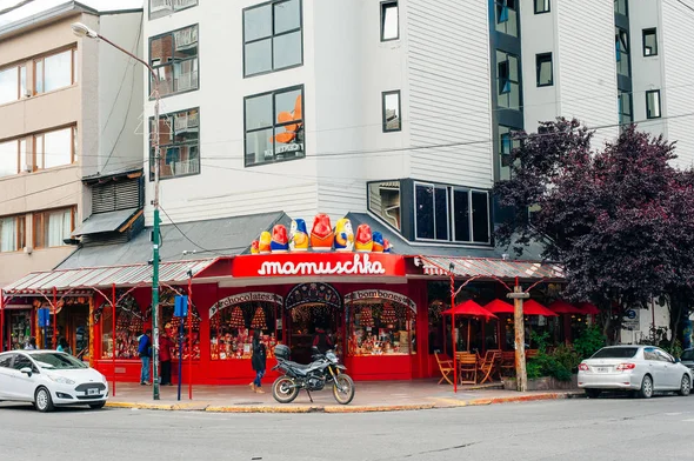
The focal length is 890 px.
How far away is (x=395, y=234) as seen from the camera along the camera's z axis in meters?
28.5

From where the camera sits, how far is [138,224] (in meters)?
31.9

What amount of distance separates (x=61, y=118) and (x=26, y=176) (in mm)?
3110

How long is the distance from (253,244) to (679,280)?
496 inches

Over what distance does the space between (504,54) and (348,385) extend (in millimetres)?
16671

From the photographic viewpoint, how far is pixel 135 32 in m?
34.7

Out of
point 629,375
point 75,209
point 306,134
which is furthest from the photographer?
point 75,209

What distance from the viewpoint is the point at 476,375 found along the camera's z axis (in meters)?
27.2

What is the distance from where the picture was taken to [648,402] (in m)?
22.0

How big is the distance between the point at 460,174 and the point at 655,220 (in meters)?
6.93

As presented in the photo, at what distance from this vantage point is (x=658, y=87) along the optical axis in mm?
39111

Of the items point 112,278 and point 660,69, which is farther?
point 660,69

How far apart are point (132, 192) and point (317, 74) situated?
8.62m

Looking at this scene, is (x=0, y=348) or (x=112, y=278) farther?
(x=0, y=348)

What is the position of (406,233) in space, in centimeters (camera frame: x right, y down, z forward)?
(189, 9, 2847)

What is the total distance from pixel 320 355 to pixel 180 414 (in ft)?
12.3

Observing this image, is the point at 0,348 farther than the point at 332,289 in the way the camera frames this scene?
Yes

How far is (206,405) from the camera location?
2220 cm

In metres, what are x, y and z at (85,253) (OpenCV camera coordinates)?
(-9.51, 0.83, 32.51)

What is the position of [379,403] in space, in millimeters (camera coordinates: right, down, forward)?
(788, 4227, 21793)

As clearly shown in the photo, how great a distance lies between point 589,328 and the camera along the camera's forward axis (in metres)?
29.2

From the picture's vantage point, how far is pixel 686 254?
2672cm

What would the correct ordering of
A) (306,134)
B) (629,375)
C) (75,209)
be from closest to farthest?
(629,375), (306,134), (75,209)
